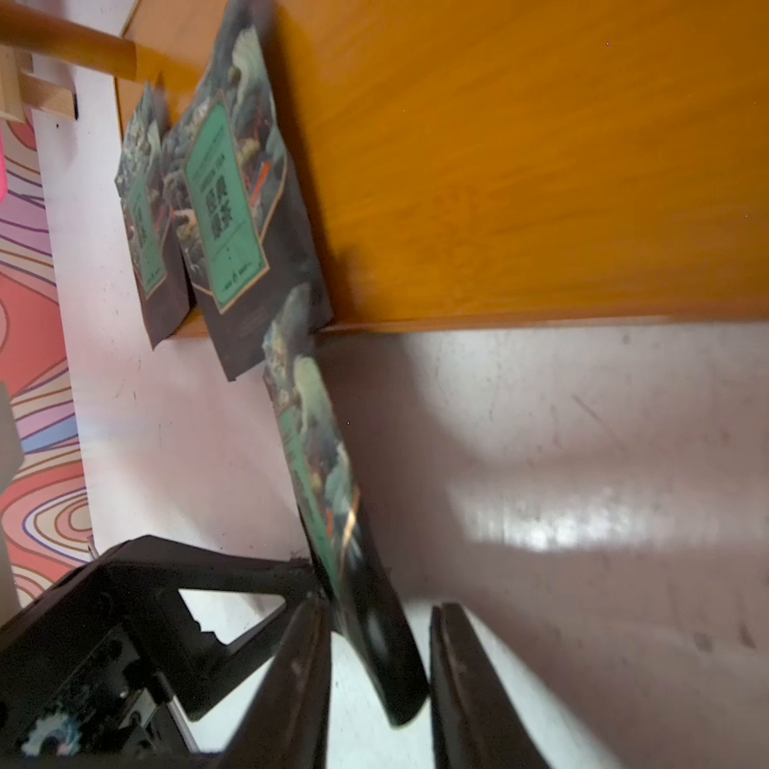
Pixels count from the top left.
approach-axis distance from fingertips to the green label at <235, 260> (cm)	7.3
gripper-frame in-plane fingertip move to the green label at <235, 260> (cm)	left 4.9 / up 6.0
